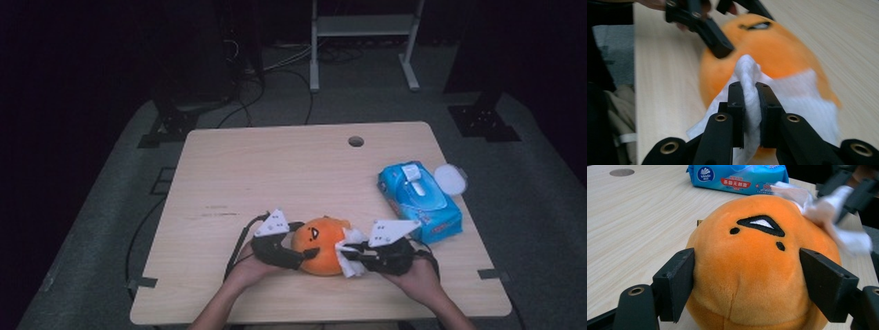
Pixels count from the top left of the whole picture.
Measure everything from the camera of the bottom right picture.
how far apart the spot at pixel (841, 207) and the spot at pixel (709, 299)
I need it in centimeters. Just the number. 11.5
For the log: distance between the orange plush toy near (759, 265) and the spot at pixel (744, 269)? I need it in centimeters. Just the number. 0.8
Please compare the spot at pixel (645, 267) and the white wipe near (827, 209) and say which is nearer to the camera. white wipe near (827, 209)
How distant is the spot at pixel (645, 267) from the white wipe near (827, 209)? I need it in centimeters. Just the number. 18.9
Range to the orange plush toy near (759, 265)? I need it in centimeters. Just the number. 7.3
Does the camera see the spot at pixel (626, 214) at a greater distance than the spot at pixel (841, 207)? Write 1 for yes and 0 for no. 1
